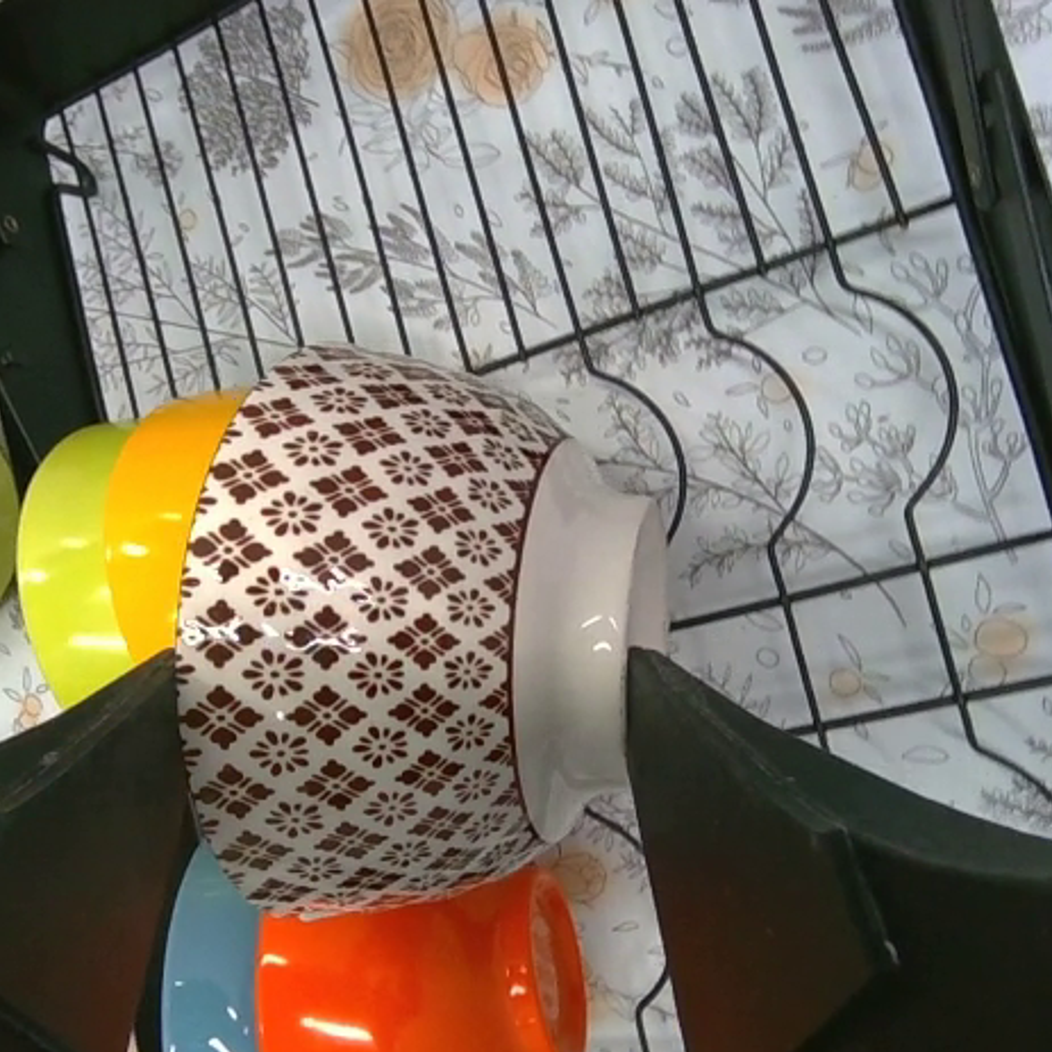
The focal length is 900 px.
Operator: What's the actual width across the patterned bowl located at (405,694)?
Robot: It's about 7.0cm across.
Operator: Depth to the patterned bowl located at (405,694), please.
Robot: Estimated at 13.1cm.
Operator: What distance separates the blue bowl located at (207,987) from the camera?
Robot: Roughly 21.3cm.
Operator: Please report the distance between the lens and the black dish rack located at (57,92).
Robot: Maybe 32.6cm.
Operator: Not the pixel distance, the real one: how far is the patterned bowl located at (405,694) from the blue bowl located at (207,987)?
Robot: They're about 12.6cm apart.
